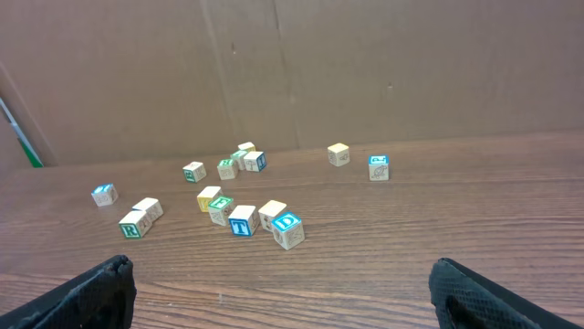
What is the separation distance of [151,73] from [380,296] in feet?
2.135

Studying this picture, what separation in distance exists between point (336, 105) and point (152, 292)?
17.67 inches

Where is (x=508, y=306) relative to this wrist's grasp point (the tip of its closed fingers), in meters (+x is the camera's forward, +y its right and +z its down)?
(-0.031, 0.048, -0.003)

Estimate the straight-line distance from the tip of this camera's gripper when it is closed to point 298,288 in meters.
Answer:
0.243

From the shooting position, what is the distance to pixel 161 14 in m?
0.600

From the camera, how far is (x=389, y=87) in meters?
0.559

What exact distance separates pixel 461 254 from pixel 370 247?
0.312 feet

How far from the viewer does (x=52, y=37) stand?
707 mm

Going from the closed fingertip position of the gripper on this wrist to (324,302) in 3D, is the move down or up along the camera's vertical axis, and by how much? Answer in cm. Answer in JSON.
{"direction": "down", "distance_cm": 10.4}

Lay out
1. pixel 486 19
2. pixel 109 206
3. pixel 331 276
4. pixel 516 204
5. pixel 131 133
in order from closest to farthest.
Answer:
pixel 331 276 → pixel 516 204 → pixel 486 19 → pixel 109 206 → pixel 131 133

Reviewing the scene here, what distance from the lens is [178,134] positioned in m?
0.735

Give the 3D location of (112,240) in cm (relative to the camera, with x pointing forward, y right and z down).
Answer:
(45.7, -27.5, 12.1)

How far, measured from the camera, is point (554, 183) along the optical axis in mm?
396

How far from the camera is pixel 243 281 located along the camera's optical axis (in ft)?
1.108

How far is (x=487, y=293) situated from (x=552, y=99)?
618 millimetres

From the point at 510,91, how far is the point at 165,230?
2.068ft

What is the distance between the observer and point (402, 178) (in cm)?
47.4

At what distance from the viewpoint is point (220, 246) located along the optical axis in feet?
1.320

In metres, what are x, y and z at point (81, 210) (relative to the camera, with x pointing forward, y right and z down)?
(0.570, -0.403, 0.092)

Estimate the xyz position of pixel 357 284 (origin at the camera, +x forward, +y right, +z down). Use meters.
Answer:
(0.306, 0.071, 0.126)

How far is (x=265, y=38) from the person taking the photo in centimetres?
57.0

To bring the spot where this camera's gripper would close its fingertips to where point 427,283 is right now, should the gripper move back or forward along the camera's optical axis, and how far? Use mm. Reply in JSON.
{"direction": "forward", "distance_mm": 198}

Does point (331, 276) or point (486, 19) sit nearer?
point (331, 276)

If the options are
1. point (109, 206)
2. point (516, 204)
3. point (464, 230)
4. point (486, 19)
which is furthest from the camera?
point (109, 206)

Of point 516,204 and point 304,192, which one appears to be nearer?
point 516,204

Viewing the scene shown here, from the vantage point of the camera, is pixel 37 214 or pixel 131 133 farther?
pixel 131 133

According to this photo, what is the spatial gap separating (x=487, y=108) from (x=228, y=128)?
527 millimetres
